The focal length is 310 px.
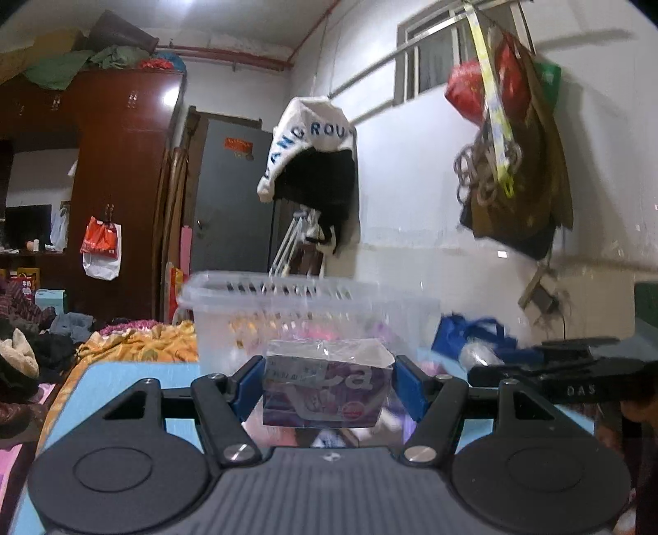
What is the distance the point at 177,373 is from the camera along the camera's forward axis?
35.4 cm

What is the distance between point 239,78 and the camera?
250.4 cm

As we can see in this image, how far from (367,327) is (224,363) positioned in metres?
0.142

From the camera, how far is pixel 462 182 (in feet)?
2.303

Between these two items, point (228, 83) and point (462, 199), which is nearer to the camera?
point (462, 199)

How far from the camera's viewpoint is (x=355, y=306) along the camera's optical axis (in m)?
0.282

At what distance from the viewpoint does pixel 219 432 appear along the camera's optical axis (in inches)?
2.62

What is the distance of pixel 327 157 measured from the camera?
144.8 cm

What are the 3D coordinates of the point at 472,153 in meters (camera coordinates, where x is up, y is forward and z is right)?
(0.344, 0.648, 0.357)

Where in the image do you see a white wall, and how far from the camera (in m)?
(411, 205), 1.155 m

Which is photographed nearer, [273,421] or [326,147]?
[273,421]

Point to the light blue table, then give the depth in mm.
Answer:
(123,375), 313 mm

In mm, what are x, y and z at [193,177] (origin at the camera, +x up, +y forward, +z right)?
(1023, 2430, -1216)

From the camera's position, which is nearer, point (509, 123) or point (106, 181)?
point (509, 123)

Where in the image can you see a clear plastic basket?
(288, 296)

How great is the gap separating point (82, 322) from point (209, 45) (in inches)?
111.96

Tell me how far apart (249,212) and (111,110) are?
1.597 m

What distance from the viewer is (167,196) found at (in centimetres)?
230.6

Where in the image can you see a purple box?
(329,366)

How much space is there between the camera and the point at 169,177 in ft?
7.551

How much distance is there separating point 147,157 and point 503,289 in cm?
243.0
